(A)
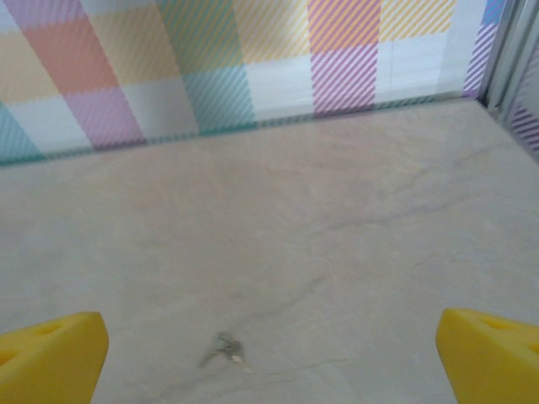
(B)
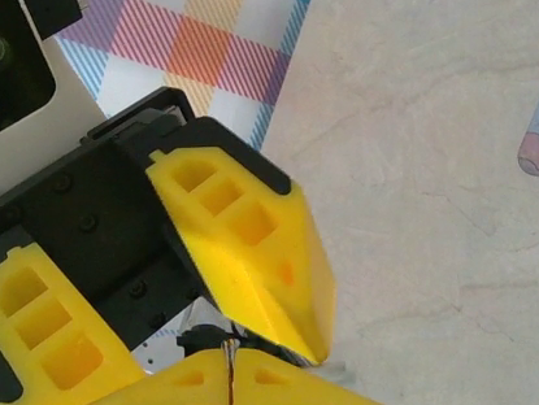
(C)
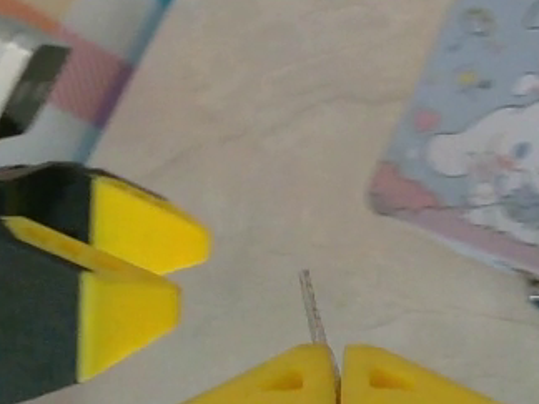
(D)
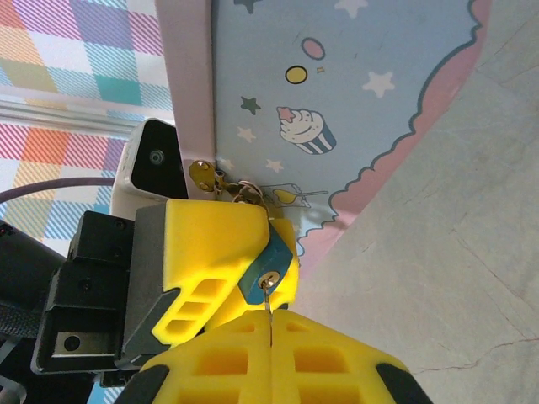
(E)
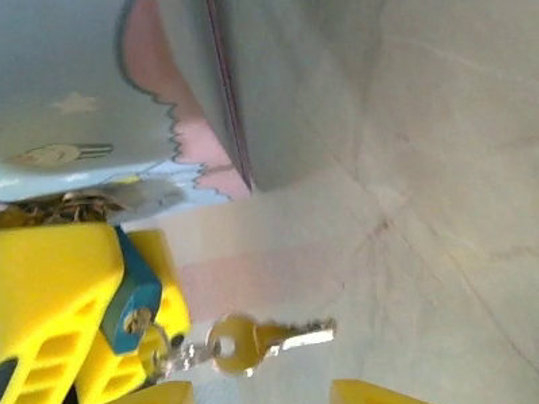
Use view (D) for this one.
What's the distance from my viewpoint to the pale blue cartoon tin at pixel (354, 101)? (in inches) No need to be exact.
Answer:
about 3 inches
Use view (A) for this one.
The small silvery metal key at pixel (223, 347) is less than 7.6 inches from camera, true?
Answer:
no
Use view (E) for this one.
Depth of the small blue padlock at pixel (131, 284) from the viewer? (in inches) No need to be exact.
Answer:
about 5 inches
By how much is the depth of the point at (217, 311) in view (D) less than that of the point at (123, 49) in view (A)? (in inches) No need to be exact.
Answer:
12 inches
